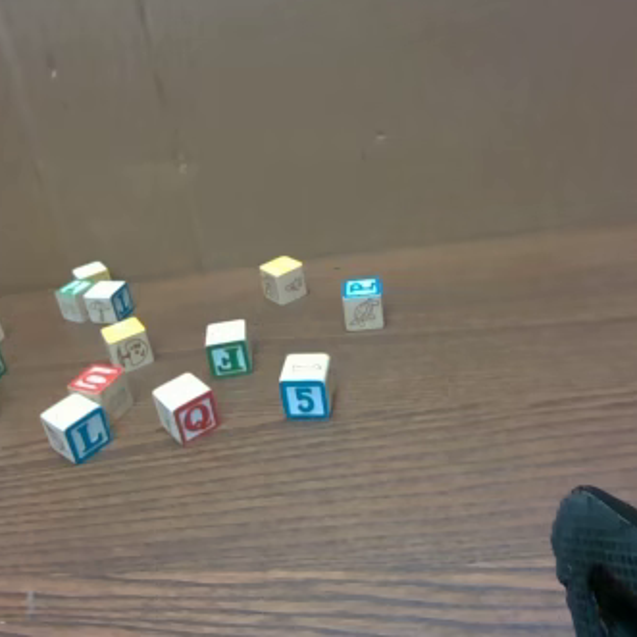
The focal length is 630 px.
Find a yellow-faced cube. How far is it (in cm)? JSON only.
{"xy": [129, 347], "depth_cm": 49.0}
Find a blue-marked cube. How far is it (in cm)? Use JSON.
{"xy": [308, 387], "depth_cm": 39.4}
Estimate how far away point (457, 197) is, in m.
0.59
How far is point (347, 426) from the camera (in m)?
0.39
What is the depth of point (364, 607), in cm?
27.8
